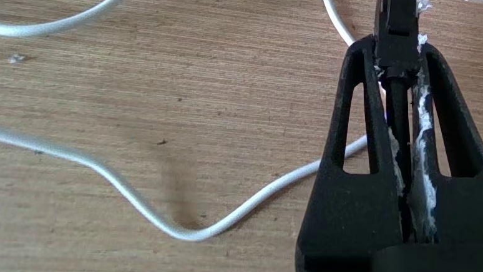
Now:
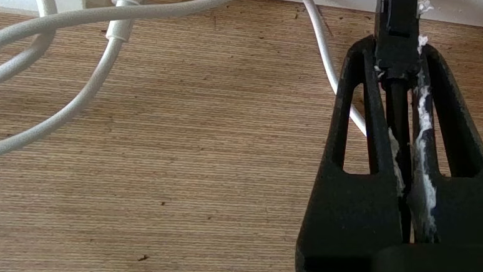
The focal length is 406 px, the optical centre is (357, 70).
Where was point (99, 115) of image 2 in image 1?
[125, 25]
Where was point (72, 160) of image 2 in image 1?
[102, 60]
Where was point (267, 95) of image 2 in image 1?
[271, 17]
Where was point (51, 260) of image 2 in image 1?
[84, 139]
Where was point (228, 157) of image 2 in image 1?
[236, 65]
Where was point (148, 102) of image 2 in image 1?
[168, 16]
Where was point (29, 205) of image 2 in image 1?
[66, 94]
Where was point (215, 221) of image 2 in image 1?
[224, 117]
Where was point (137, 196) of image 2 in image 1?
[158, 92]
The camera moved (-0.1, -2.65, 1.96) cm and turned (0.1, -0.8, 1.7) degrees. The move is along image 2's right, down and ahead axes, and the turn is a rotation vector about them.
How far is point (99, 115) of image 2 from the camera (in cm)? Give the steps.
Match in image 1: (125, 25)
Lens distortion: small
Without the rotation = (125, 25) rotated by (-0.1, 0.8, -1.7) degrees = (131, 33)
Disparity in y = 33 - 115 = -82 px
Pixels from centre = 33 - 70 = -37 px
Depth = (focal length * move down - pixels from centre * move ahead) / disparity = (406 * (-2.65) - (-37) * 1.96) / (-82) = (-1075.9 - (-72.52)) / (-82) = -1003.38 / (-82) = 12.2 cm
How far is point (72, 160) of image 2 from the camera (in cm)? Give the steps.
Match in image 1: (102, 60)
Lens distortion: small
Without the rotation = (102, 60) rotated by (-0.1, 0.8, -1.7) degrees = (110, 68)
Disparity in y = 68 - 160 = -92 px
Pixels from centre = 68 - 70 = -2 px
Depth = (focal length * move down - pixels from centre * move ahead) / disparity = (406 * (-2.65) - (-2) * 1.96) / (-92) = (-1075.9 - (-3.92)) / (-92) = -1071.98 / (-92) = 11.7 cm
